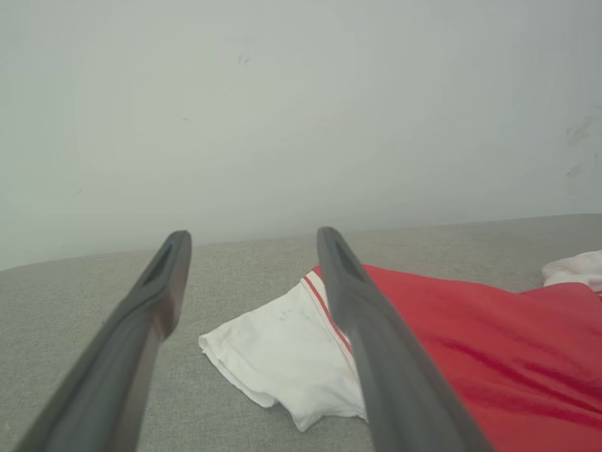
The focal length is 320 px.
The distance from the camera to point column 515, row 80 comes out to 25.2 in.
The distance from the camera to point column 414, row 78 is 23.2 in.
The depth at the garment at column 505, row 355 is 10.1 in.
As the crow flies, point column 414, row 78 to the garment at column 505, row 355 is 19.6 in.
Between point column 586, row 398 and point column 309, row 247, the one closer to the camera is point column 586, row 398.
The distance from the camera to point column 8, row 197 is 19.9 in.
